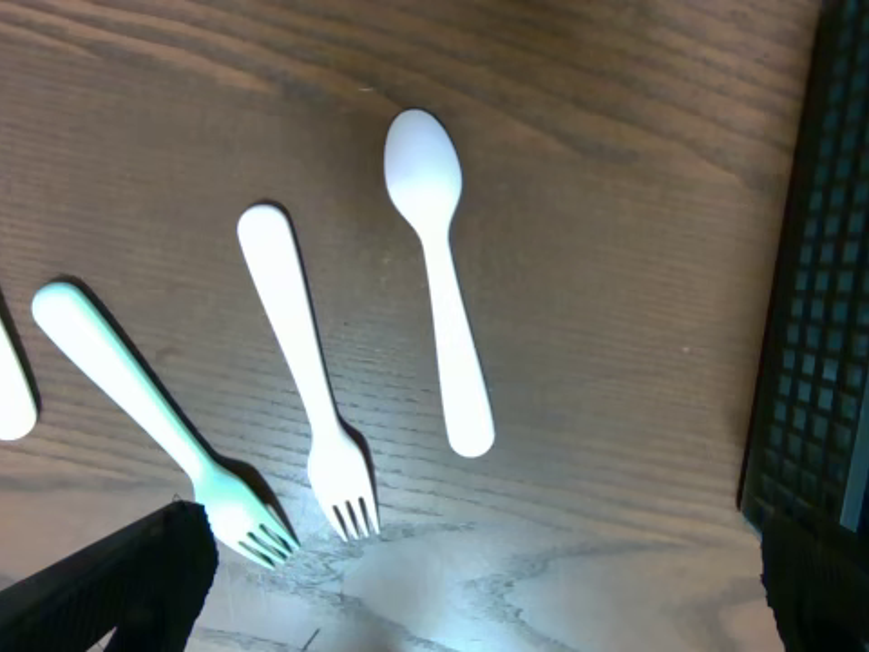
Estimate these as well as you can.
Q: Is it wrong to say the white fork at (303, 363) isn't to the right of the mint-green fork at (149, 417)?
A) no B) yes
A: B
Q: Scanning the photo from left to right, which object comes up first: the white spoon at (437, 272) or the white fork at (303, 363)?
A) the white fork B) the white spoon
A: A
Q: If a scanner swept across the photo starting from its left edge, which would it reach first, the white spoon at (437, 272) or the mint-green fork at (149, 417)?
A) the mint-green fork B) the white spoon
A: A
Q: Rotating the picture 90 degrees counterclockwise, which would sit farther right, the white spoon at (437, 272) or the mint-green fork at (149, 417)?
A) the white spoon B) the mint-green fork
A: B
